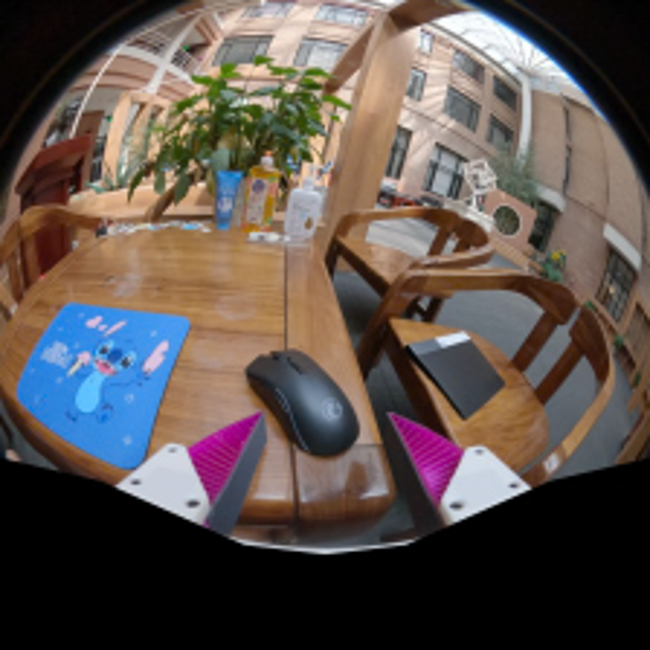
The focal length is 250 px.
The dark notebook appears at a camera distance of 0.595 m.
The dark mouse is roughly 0.055 m across.
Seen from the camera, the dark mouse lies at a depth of 0.196 m.
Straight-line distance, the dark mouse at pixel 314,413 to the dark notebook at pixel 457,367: 0.534 m.
